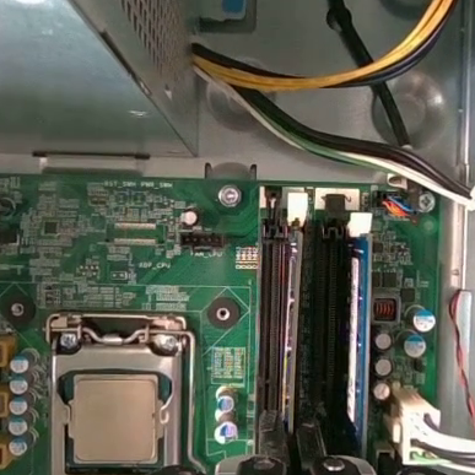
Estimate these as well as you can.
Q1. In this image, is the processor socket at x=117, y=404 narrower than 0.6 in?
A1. nope

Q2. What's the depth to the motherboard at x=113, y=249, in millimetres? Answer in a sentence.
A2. From the lens, the motherboard at x=113, y=249 is about 178 mm away.

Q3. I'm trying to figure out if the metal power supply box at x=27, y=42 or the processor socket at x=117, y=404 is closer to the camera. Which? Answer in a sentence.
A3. Between the metal power supply box at x=27, y=42 and the processor socket at x=117, y=404, the one closer to the camera is the metal power supply box.

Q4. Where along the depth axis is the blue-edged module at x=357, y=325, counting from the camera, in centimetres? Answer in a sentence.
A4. The range from the camera to the blue-edged module at x=357, y=325 is 15.8 cm.

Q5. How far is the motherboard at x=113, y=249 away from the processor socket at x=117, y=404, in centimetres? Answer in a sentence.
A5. The Euclidean distance from the motherboard at x=113, y=249 to the processor socket at x=117, y=404 measures 5.6 cm.

